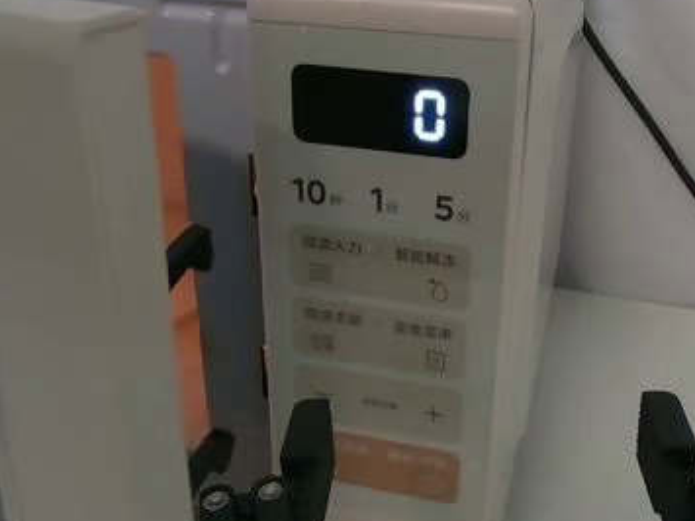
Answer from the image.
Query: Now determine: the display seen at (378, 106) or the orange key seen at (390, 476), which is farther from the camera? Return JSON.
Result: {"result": "orange key"}
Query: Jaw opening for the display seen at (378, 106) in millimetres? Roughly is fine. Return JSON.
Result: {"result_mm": 23}
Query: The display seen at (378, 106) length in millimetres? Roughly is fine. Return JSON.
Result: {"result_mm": 52}
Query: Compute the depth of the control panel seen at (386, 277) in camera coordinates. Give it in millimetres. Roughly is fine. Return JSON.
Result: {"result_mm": 239}
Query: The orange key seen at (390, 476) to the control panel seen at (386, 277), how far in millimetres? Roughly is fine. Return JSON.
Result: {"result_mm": 79}
